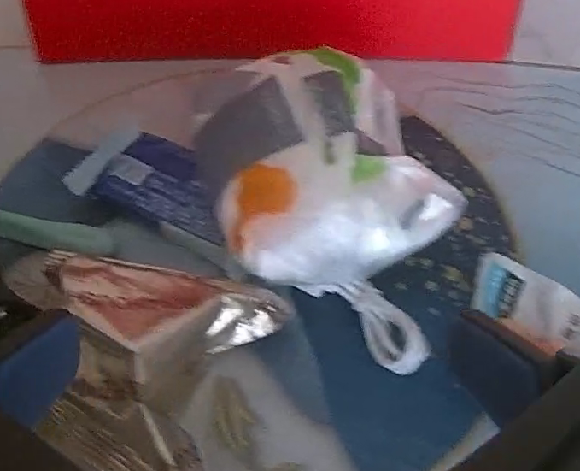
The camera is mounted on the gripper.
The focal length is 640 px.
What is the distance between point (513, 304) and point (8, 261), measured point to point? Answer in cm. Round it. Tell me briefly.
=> Roughly 21 centimeters in a straight line.
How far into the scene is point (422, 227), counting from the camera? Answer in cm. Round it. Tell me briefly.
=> I'd say 23 centimeters.
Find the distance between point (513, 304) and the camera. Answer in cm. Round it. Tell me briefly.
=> Approximately 23 centimeters.
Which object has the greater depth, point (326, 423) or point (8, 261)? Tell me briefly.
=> It would be point (8, 261).
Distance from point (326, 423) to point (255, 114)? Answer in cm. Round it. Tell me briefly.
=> 12 centimeters
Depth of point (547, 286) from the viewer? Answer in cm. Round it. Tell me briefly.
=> Depth: 23 centimeters.
